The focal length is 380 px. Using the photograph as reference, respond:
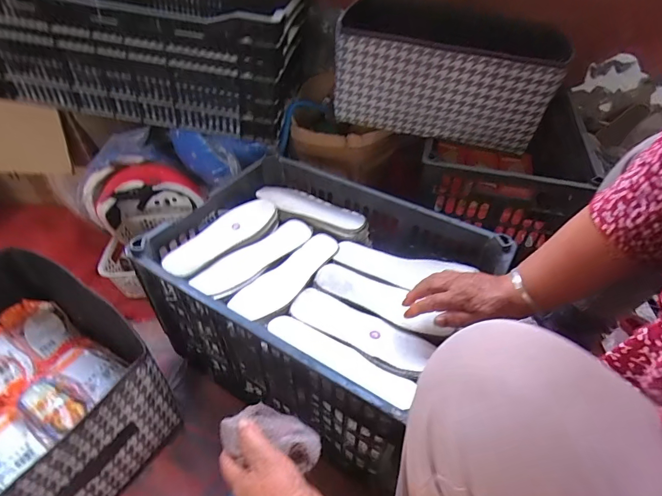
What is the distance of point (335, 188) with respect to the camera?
28.07 inches

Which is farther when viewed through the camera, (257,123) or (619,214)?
(257,123)

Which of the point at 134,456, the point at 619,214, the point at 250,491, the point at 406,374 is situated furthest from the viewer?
the point at 134,456

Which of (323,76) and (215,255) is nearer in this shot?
(215,255)

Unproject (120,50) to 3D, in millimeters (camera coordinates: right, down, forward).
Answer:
(-399, -374, 722)

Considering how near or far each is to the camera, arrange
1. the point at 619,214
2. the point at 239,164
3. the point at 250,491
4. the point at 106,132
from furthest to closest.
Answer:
the point at 106,132 → the point at 239,164 → the point at 619,214 → the point at 250,491

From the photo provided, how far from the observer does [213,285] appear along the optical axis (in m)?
0.584

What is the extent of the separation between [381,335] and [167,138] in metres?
0.913

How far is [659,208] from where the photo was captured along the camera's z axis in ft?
1.104

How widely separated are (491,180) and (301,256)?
0.401 m

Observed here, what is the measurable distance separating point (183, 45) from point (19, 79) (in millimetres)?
382

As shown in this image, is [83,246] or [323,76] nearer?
[83,246]

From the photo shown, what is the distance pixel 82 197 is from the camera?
35.45 inches

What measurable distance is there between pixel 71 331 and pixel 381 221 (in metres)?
0.645

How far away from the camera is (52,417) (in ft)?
1.957

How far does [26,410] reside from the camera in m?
0.596

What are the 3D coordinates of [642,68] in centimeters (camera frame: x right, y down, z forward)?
(83.3, -48.1, 101.8)

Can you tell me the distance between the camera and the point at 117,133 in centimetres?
96.7

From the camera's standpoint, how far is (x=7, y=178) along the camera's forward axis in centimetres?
104.2

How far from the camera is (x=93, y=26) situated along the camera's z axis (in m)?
0.714

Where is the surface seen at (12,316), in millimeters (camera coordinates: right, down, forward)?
(-633, 136, 759)

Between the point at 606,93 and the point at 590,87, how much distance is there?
0.170 feet

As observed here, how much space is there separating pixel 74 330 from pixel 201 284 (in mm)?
364
